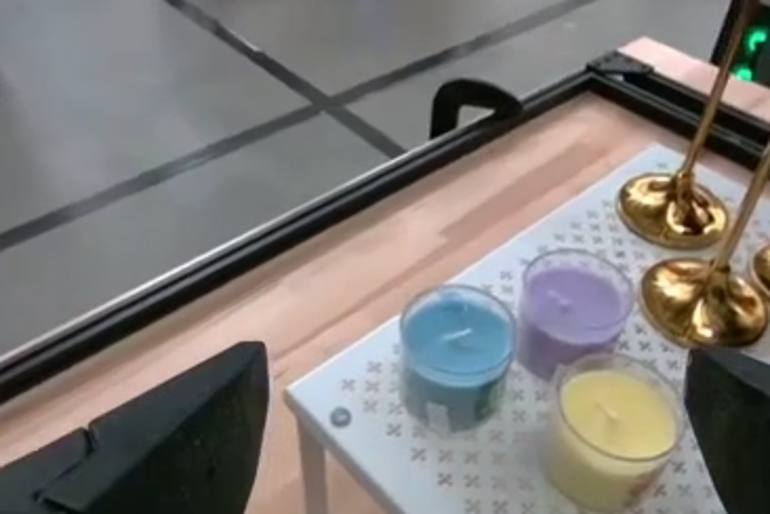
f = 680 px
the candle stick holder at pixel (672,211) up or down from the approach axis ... Down.
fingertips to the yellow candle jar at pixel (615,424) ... Right by 2.7 inches, down by 3.7 inches, forward by 5.2 inches.
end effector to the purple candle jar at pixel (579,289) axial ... 7.9 inches.
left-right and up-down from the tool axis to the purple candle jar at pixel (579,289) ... Right by 2.6 inches, down by 2.6 inches.
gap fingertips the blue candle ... 7.5 inches.
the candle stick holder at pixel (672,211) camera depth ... 16.1 inches.
